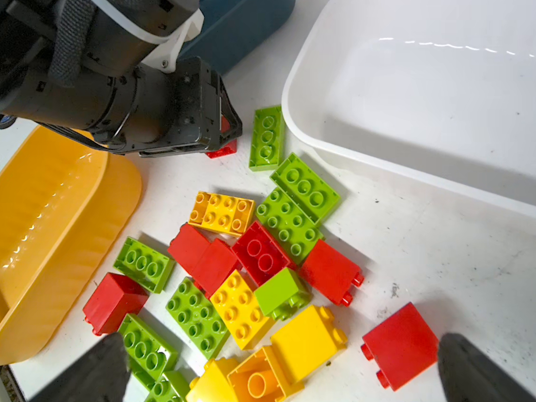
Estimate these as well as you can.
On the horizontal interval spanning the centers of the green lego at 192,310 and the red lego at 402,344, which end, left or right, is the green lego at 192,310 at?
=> left
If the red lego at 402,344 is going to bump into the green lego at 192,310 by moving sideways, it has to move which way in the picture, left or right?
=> left
